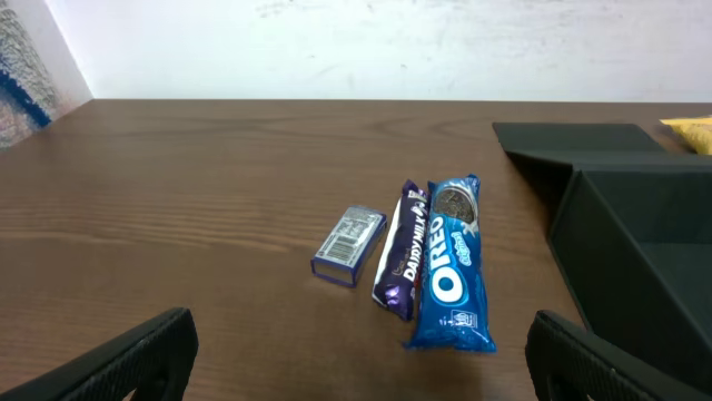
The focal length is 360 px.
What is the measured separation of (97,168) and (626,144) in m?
0.69

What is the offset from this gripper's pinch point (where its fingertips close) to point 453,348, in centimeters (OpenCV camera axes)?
(6.2, 6.1, 13.8)

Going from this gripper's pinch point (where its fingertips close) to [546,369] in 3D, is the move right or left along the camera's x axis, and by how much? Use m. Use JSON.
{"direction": "right", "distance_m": 0.046}

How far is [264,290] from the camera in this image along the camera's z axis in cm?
30.1

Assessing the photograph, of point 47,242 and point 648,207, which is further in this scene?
point 47,242

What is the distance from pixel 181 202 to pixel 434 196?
0.27 metres

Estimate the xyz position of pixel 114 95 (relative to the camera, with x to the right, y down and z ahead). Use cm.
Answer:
(-46.3, -20.1, 67.6)

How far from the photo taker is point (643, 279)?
20.9 centimetres

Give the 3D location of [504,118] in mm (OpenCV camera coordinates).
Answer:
(217, -124, 538)

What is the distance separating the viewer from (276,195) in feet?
1.32

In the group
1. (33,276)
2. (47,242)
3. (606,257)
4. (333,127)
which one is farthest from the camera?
(333,127)

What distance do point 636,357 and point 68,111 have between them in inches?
33.21

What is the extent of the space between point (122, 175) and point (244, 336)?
0.31m

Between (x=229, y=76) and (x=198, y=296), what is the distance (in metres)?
0.46

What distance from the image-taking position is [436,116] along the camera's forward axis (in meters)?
0.55

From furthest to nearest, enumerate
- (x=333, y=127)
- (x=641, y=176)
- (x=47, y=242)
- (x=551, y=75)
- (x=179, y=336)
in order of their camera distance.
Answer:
1. (x=551, y=75)
2. (x=333, y=127)
3. (x=47, y=242)
4. (x=641, y=176)
5. (x=179, y=336)

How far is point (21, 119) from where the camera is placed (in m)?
0.56

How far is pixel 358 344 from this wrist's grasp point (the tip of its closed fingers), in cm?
17.8

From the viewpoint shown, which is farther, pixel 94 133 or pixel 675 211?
pixel 94 133

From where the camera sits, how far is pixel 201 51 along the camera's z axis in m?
0.61

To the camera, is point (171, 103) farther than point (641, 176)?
Yes

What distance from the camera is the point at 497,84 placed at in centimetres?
58.7

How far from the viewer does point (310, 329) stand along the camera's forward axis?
0.27 meters

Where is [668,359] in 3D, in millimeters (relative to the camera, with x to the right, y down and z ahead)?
(164, 83, 189)

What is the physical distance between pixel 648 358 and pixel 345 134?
0.41 meters

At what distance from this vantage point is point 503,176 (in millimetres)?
420

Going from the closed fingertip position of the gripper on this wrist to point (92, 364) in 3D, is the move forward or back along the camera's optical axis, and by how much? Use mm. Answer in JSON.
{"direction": "back", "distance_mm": 31}
